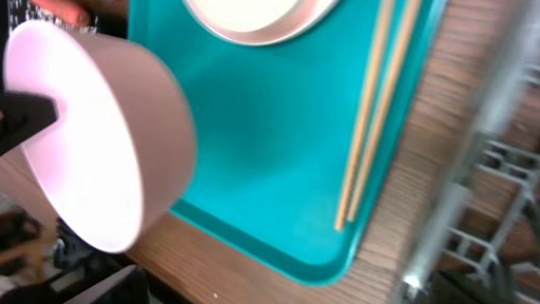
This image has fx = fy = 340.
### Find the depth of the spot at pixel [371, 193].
27.5 centimetres.

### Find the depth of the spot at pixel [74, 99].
21.9 centimetres.

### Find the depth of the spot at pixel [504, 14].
21.8 centimetres.

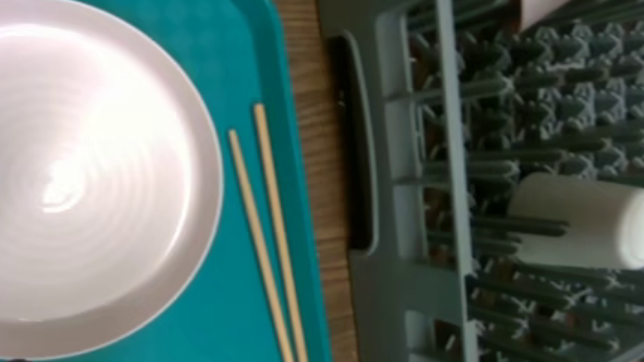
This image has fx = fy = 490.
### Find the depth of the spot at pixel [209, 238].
27.7 centimetres.

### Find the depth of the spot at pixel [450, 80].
27.4 centimetres.

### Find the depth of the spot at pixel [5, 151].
23.5 centimetres.

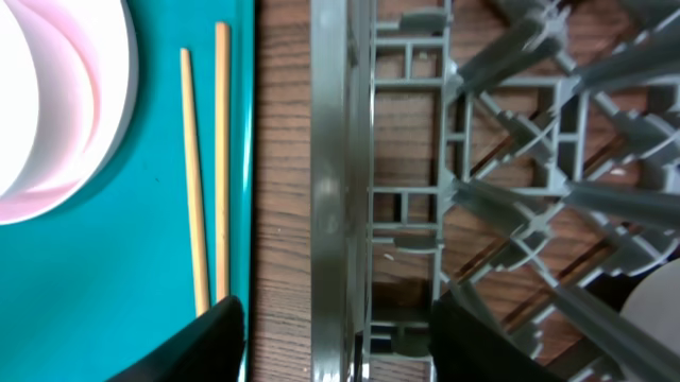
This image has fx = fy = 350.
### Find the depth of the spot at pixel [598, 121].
16.6 centimetres.

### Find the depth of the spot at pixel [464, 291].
18.4 centimetres.

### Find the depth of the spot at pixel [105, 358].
21.7 centimetres.

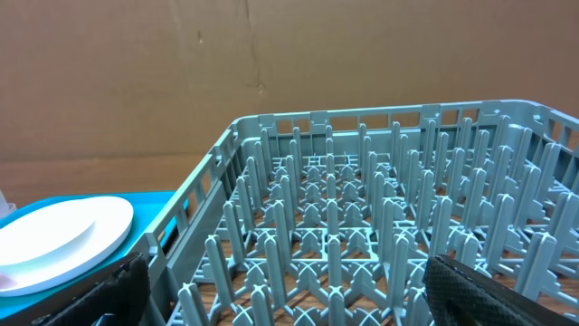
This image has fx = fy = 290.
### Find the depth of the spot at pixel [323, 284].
29.6 centimetres.

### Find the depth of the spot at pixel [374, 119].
53.6 centimetres.

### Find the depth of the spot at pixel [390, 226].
28.9 centimetres.

